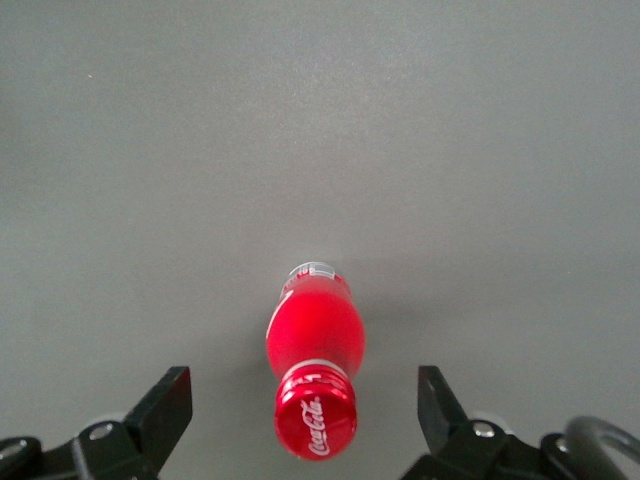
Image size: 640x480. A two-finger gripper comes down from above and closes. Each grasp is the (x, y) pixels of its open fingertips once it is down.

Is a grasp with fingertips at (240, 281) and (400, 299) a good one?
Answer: No

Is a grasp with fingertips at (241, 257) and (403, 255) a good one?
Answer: No

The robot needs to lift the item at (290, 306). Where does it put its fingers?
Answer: [[251, 368], [376, 360]]

